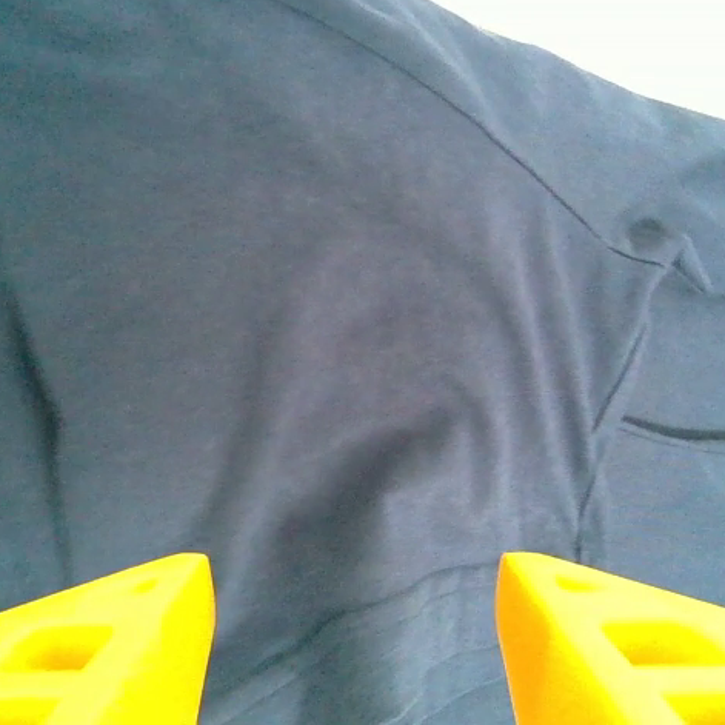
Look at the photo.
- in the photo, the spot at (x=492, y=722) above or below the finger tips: below
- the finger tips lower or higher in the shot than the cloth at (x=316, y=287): lower
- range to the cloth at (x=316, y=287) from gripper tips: 0.100 m
